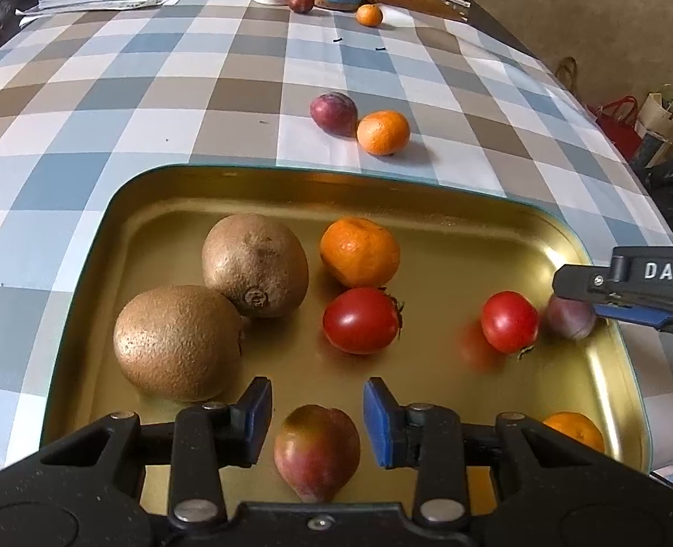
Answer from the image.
So how far away from us is the spot at pixel [372, 323] in this picture?
1) 8.9 centimetres
2) 19.6 centimetres
3) 43.0 centimetres
4) 94.2 centimetres
2
how about the spot at pixel [385, 488], is it farther than 10 centimetres from the camera
1) Yes
2) No
1
depth from camera for the spot at pixel [460, 119]
1) 26.0 centimetres
2) 39.9 centimetres
2
